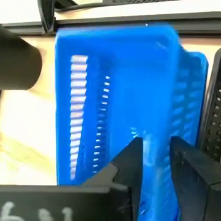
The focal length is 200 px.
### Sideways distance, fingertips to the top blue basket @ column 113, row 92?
0.033 metres to the left.

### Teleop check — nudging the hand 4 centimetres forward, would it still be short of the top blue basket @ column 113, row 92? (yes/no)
Yes.

